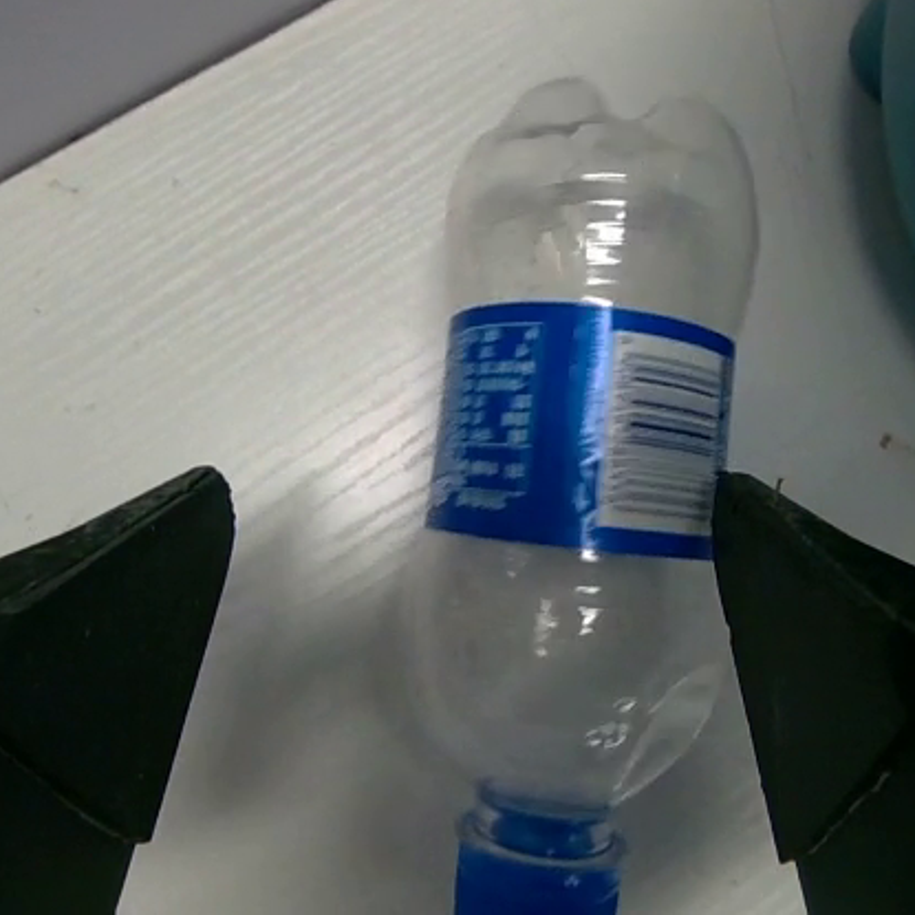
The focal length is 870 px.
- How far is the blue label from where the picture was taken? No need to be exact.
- around 138 millimetres
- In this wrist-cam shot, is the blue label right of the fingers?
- yes
